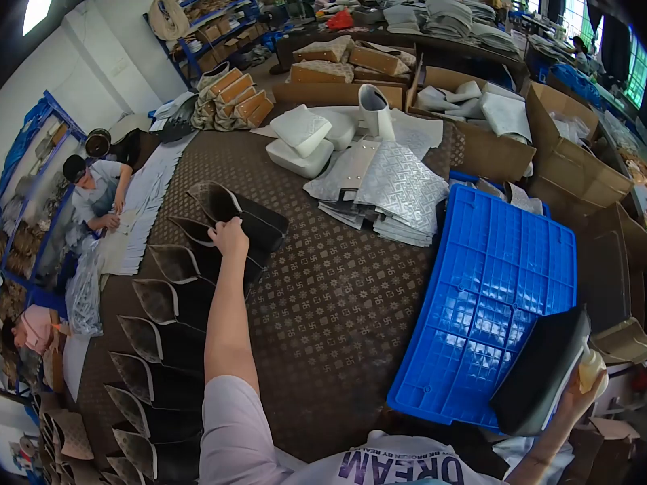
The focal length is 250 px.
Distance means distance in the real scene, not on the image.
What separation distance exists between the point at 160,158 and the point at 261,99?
29.71 inches

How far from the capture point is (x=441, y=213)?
0.751 m

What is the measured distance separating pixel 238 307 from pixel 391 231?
1.650 ft

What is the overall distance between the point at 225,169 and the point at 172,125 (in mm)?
606

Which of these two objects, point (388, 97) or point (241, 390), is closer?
point (241, 390)

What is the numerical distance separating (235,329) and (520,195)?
1.411 m

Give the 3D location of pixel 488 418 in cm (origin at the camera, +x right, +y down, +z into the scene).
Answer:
(44.4, 46.1, 42.4)

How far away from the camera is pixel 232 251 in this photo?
1.644 feet

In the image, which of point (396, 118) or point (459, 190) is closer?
point (459, 190)

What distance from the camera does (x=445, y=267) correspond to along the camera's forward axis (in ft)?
2.064

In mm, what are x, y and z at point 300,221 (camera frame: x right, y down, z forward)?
(-78, -73, 843)

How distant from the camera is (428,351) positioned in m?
0.542

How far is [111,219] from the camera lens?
106.1cm

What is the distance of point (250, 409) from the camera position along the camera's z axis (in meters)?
0.253

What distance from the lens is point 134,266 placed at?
3.005ft

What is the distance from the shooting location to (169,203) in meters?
1.051

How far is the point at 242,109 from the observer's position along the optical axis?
1.084 metres

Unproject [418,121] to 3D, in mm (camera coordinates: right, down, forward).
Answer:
(425, -538, 958)

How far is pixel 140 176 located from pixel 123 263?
0.643 meters

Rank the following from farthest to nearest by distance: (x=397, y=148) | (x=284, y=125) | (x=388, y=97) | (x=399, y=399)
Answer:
(x=388, y=97) → (x=284, y=125) → (x=397, y=148) → (x=399, y=399)

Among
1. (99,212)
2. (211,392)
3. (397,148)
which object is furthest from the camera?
(99,212)

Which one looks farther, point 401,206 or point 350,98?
point 350,98

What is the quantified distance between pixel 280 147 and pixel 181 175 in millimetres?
623
